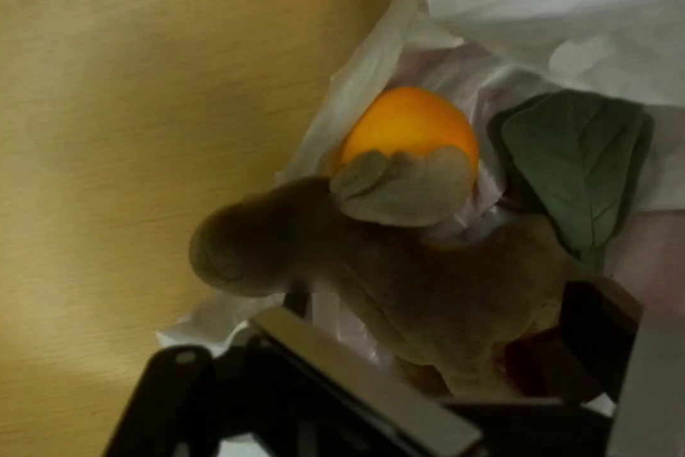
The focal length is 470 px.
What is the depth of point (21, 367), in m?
0.335
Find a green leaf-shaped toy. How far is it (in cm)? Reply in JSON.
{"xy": [580, 165], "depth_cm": 25.2}
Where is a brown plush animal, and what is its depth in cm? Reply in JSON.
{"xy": [443, 278], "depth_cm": 22.0}
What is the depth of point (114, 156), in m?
0.301
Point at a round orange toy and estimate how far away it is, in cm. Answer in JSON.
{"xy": [411, 123], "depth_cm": 23.3}
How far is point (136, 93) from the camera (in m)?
0.292
